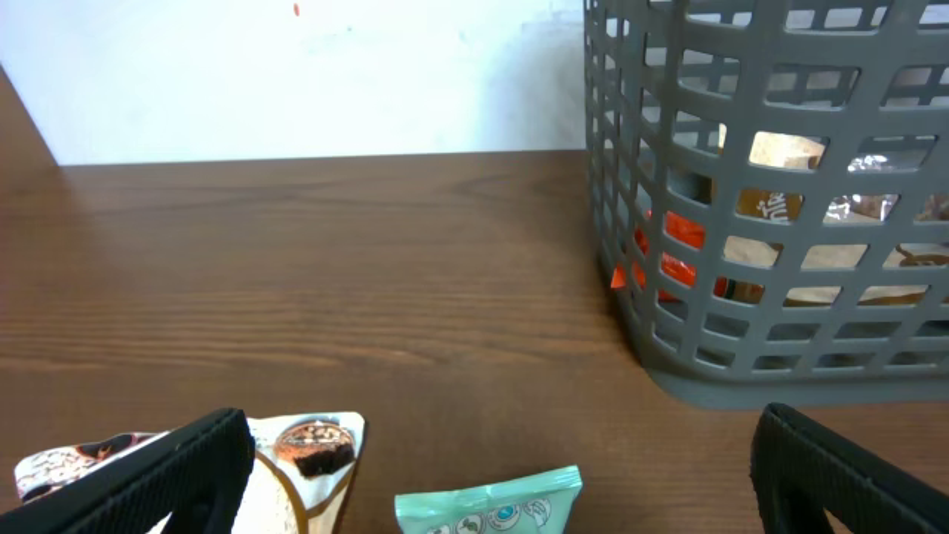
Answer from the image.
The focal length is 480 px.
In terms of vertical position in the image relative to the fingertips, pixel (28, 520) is further down.
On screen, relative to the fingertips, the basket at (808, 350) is higher.
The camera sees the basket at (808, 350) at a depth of 23.3 cm.
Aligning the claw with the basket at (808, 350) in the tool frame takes 16.3 cm to the right and 6.7 cm down.
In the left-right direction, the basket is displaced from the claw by 16.3 cm to the right.
